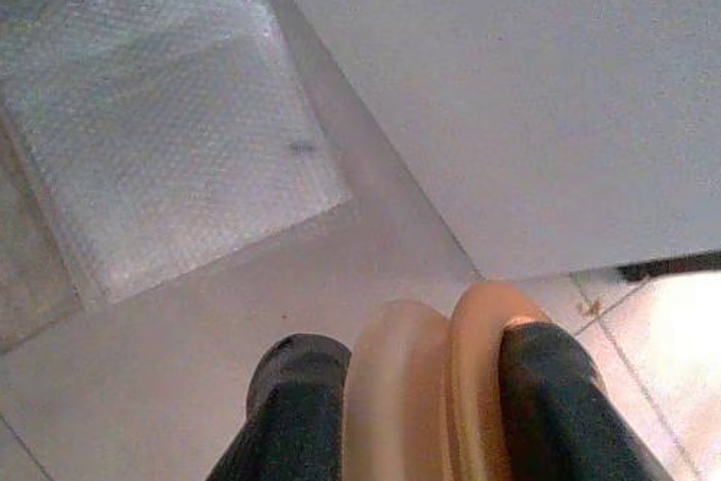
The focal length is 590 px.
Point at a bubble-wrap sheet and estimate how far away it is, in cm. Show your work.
Pixel: (172, 140)
Edges: (24, 150), (280, 37)
Apparent size = sqrt((280 - 24)^2 + (150 - 37)^2) = 280 px
True size ≈ 28.4 cm
Depth = focal length * true size / apparent size = 590 * 28.4 / 280 = 59.8 cm
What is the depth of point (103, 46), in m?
0.581
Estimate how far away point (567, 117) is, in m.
0.345
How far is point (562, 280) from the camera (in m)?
0.677
